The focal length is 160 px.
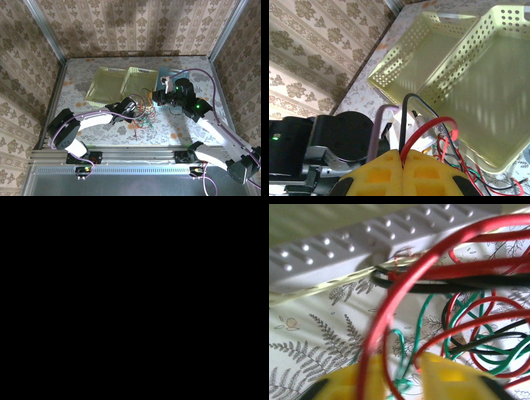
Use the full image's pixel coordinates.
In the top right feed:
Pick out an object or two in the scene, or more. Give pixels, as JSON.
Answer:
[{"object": "red strand", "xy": [430, 122]}, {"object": "black strand", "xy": [404, 118]}]

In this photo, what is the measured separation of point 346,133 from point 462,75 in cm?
32.7

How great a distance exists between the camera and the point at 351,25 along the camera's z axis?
717mm

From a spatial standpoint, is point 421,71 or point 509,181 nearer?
point 509,181

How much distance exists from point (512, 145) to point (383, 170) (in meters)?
0.296

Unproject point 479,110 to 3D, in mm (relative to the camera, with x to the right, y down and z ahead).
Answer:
(169, 28, 339)

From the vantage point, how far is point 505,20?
35.2cm

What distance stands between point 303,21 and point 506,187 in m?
0.774

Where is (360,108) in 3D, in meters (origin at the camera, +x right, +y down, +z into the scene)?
(-0.152, 0.039, 0.598)

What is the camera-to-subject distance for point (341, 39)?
0.706m

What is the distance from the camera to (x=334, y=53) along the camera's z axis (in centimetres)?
70.2

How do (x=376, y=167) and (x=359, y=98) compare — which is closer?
(x=376, y=167)

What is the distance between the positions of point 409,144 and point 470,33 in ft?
1.156

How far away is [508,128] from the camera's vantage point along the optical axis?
29.3 cm

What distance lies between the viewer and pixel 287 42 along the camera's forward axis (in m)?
0.582

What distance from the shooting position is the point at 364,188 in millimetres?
58

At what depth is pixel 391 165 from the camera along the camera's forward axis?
0.237 ft

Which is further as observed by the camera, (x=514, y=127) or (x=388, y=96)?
(x=388, y=96)
